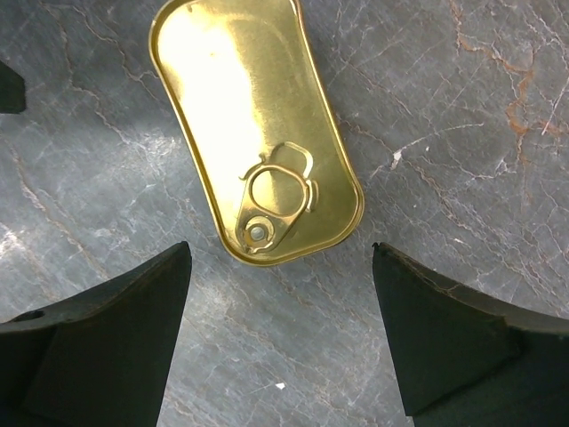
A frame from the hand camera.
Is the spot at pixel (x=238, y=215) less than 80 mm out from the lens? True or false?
false
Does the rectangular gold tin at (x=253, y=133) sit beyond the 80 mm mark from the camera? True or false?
true
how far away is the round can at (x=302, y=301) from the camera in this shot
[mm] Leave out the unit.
round can not found
